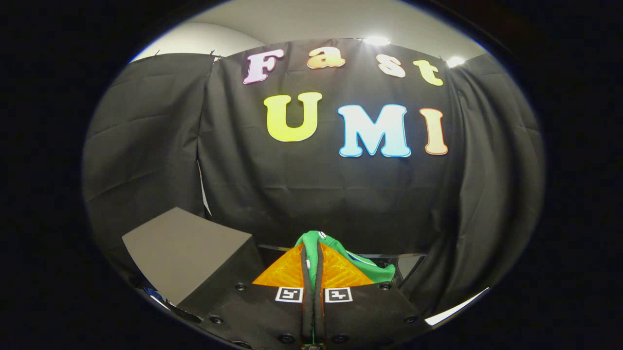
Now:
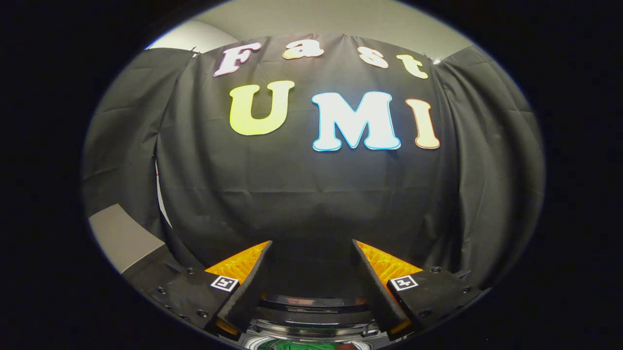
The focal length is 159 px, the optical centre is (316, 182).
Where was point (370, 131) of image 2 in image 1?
[386, 141]
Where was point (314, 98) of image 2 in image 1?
[340, 110]
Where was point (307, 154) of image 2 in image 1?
[334, 158]
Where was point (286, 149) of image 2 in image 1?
[318, 155]
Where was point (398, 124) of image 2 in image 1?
[411, 134]
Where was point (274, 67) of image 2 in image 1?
[301, 77]
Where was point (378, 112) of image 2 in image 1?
[394, 124]
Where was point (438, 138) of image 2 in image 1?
[446, 145]
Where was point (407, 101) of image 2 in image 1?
[421, 110]
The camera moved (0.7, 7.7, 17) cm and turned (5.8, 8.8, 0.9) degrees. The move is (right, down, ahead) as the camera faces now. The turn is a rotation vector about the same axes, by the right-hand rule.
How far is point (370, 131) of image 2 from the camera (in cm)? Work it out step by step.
In image 1: (386, 141)
Lens distortion: too large to triangulate
Depth ≈ 58.3 cm
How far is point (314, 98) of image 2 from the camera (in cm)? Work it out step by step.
In image 1: (340, 110)
Lens distortion: too large to triangulate
Depth ≈ 60.7 cm
